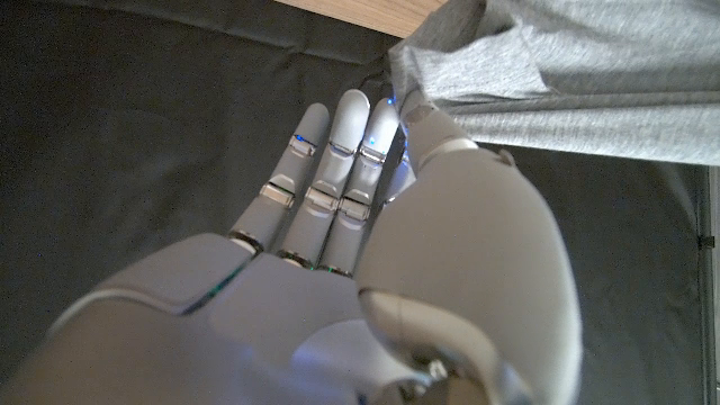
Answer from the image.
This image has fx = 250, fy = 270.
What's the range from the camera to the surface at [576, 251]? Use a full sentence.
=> From the lens, the surface at [576, 251] is about 44.6 cm away.
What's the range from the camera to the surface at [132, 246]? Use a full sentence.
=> From the lens, the surface at [132, 246] is about 24.0 cm away.
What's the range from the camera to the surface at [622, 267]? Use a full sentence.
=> From the lens, the surface at [622, 267] is about 48.0 cm away.
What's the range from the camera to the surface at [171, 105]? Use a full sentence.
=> From the lens, the surface at [171, 105] is about 25.3 cm away.
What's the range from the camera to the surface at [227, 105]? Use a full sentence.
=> From the lens, the surface at [227, 105] is about 27.0 cm away.
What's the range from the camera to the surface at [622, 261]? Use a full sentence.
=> From the lens, the surface at [622, 261] is about 48.1 cm away.
